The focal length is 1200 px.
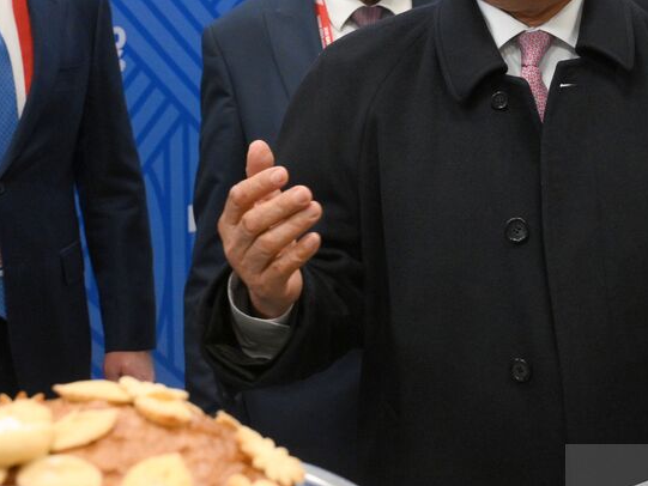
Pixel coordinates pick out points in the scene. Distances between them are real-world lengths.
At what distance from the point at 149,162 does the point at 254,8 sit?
1.14 meters

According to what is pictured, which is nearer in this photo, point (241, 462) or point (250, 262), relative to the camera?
point (241, 462)

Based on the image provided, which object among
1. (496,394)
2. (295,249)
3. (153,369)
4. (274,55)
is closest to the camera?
(295,249)

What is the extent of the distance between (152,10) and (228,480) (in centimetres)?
285

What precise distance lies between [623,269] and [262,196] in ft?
1.62

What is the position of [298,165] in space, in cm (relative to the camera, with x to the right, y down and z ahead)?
(-3, -10, 163)

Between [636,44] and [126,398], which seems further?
[636,44]

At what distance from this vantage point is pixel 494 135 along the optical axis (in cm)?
153

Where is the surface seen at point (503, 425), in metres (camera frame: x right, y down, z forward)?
(0.23, 0.23, 1.51)

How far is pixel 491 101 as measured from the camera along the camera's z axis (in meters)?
1.55

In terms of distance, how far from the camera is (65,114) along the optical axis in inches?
98.5

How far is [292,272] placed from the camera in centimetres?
134

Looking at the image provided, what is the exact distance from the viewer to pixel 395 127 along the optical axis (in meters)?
1.59

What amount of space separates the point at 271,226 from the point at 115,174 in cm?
146

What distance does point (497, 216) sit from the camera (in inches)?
59.5

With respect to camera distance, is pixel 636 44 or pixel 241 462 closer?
pixel 241 462

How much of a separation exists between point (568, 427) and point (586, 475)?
0.06 metres

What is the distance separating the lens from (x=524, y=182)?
151 cm

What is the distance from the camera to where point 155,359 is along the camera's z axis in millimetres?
3538

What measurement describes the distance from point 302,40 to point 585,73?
0.92 m

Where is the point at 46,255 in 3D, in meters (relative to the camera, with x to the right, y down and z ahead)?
(-0.53, 0.02, 2.46)

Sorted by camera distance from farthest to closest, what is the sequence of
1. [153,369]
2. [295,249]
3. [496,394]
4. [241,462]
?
1. [153,369]
2. [496,394]
3. [295,249]
4. [241,462]

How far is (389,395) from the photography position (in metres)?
1.62
